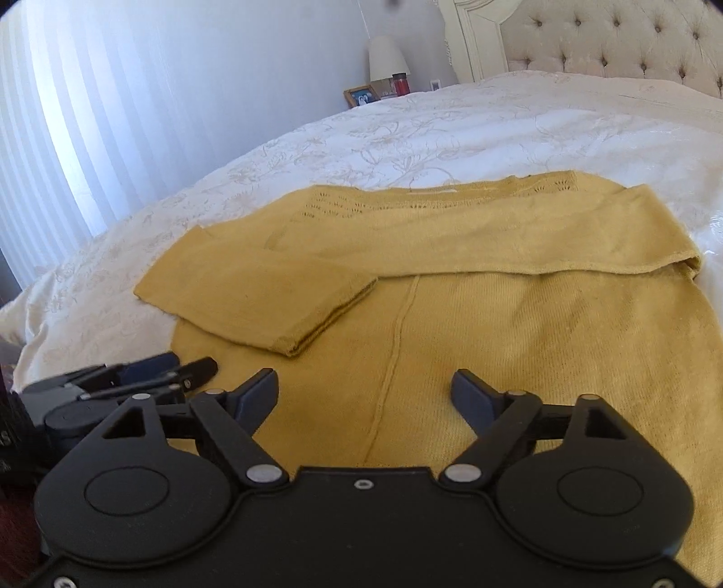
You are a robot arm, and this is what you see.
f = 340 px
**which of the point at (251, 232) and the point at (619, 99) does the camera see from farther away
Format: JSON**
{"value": "point at (619, 99)"}

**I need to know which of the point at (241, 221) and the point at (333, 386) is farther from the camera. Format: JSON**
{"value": "point at (241, 221)"}

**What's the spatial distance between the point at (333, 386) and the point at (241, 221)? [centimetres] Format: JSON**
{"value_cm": 29.4}

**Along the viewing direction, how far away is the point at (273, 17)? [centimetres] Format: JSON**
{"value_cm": 110.7}

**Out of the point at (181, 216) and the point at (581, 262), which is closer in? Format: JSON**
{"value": "point at (581, 262)"}

